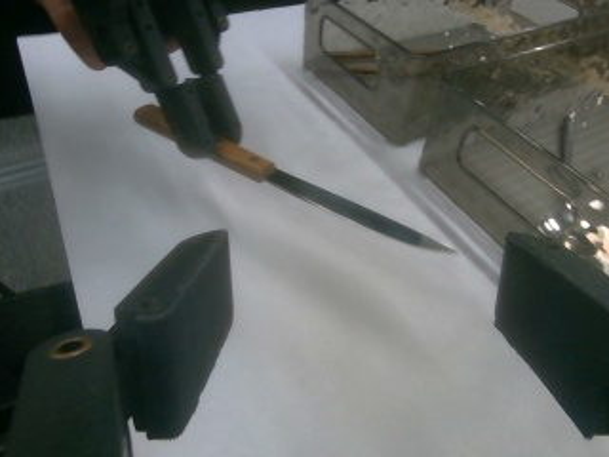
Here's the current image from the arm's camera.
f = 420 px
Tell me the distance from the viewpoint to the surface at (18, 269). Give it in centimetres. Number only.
102.0
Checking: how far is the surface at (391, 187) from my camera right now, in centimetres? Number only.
30.0
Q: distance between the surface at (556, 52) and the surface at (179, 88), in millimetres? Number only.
284
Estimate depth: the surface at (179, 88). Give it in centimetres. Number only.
21.2
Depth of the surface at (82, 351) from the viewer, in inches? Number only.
2.5
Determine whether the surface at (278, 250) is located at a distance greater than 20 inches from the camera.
no
